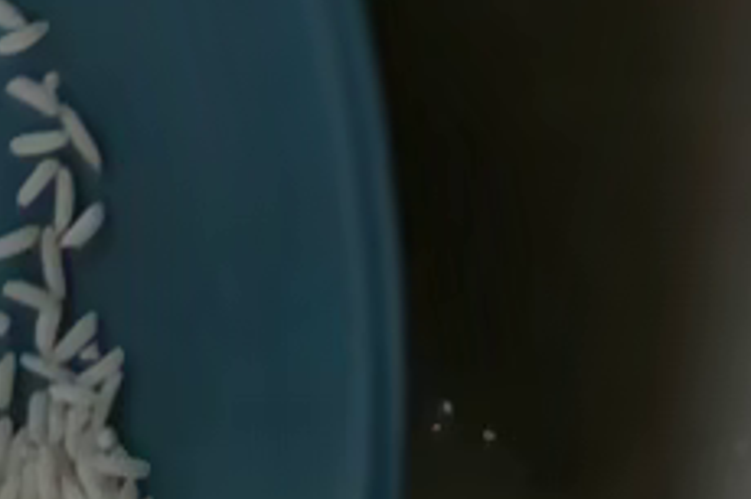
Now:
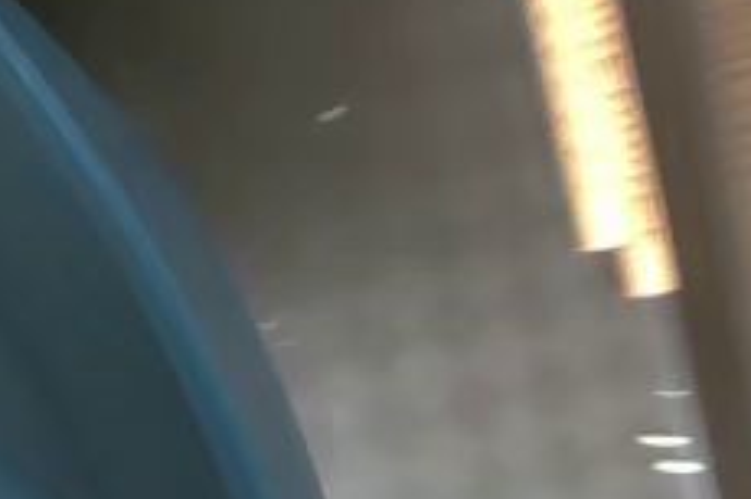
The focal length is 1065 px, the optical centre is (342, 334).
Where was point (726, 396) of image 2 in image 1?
out of view
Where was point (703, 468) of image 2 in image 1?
out of view
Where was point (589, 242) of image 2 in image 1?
out of view
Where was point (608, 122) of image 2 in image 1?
out of view
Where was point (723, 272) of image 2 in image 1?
out of view
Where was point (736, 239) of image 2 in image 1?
out of view
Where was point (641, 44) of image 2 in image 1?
out of view
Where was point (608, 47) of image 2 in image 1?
out of view
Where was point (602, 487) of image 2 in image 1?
out of view
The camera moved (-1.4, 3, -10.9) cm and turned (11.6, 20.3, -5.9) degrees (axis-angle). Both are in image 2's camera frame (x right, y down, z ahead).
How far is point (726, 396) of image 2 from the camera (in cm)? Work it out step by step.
In image 1: out of view, so can't triangulate
Depth by eye ~ 23.1 cm
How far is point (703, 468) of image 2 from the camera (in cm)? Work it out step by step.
In image 1: out of view, so can't triangulate
Depth by eye ~ 23.0 cm
